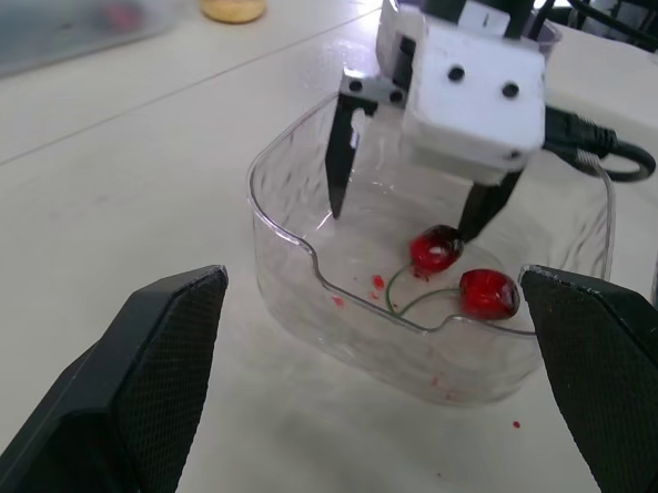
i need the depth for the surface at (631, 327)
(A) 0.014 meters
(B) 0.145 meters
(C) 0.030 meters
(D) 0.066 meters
D
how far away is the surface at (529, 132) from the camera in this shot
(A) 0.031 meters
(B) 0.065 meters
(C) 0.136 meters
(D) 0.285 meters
C
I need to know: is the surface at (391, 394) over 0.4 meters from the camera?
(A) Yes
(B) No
B
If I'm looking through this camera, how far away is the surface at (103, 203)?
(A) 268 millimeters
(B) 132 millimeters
A
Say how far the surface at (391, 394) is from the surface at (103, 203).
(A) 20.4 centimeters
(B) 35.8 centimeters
A
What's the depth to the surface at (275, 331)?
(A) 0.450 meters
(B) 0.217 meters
B
